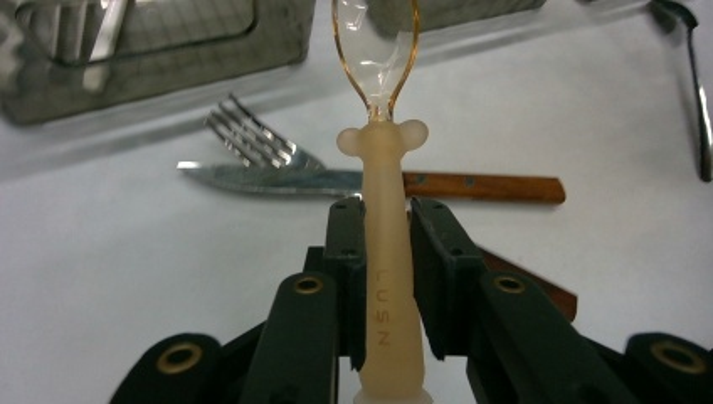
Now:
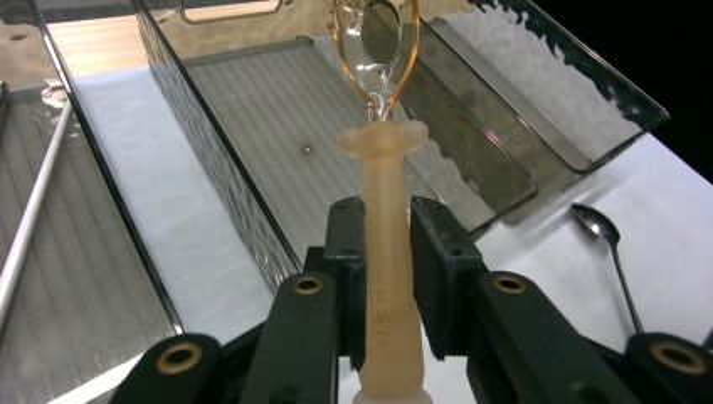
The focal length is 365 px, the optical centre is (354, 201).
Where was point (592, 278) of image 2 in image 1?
[659, 60]
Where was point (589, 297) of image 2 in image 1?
[652, 72]
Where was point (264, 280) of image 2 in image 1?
out of view
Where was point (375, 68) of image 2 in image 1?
moved
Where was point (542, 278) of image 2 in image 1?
[607, 48]
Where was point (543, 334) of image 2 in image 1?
on the gripper
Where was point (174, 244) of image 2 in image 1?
out of view
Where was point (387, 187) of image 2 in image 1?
moved
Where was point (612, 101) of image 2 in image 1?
out of view
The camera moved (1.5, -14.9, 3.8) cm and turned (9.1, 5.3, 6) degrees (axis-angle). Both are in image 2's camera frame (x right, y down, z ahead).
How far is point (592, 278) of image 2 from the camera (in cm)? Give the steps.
In image 1: (659, 60)
Lens distortion: small
With the camera's turn undone = (659, 60) rotated by (-9.1, -5.3, -6) degrees = (581, 105)
Disparity in y = 105 - 278 = -173 px
Pixels from centre = 105 - 201 = -96 px
Depth = (focal length * move down - pixels from centre * move ahead) / disparity = (365 * (-14.9) - (-96) * 3.8) / (-173) = (-5438.5 - (-364.8)) / (-173) = -5073.7 / (-173) = 29.3 cm
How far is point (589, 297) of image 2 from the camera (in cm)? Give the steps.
In image 1: (652, 72)
Lens distortion: small
With the camera's turn undone = (652, 72) rotated by (-9.1, -5.3, -6) degrees = (578, 115)
Disparity in y = 115 - 297 = -182 px
Pixels from centre = 115 - 201 = -86 px
Depth = (focal length * move down - pixels from centre * move ahead) / disparity = (365 * (-14.9) - (-86) * 3.8) / (-182) = (-5438.5 - (-326.8)) / (-182) = -5111.7 / (-182) = 28.1 cm
